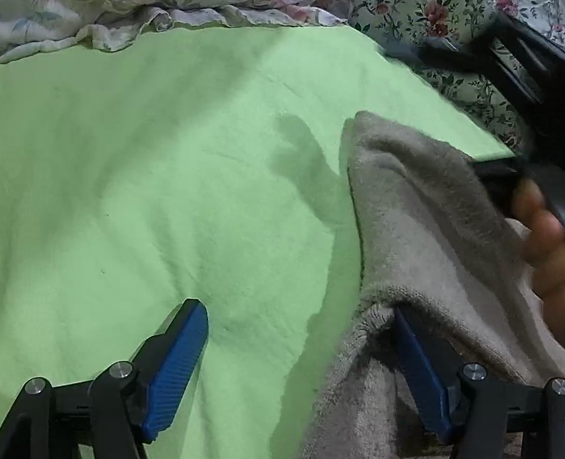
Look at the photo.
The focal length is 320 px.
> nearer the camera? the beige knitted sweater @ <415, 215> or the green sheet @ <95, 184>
The green sheet, I think.
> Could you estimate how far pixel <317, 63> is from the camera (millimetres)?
It's 256mm away.
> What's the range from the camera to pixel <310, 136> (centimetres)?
Roughly 20.4cm from the viewpoint.
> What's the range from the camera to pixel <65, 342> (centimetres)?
I'd estimate 8.7cm.
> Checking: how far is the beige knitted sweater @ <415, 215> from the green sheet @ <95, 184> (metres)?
The distance is about 0.165m.
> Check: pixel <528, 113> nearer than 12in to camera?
yes
